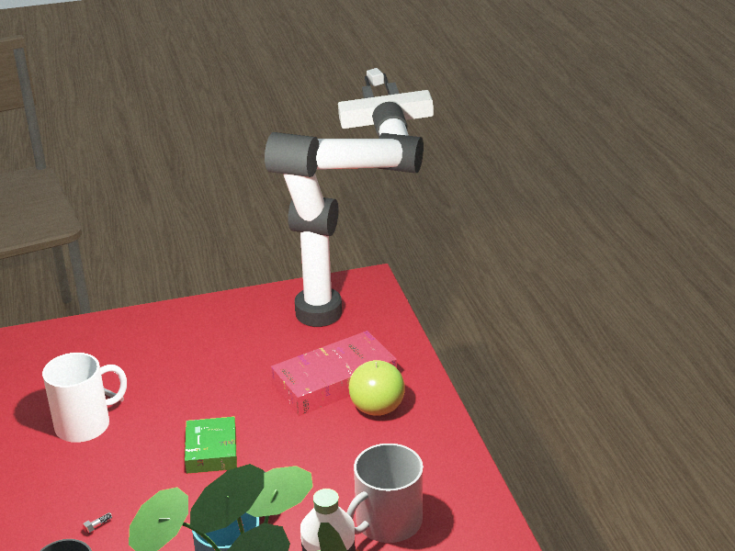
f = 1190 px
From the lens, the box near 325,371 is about 6.0 feet away.
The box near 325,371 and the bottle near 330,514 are 1.4 feet apart.
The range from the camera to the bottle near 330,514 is 4.6 feet.
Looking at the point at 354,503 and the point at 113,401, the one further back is the point at 113,401.
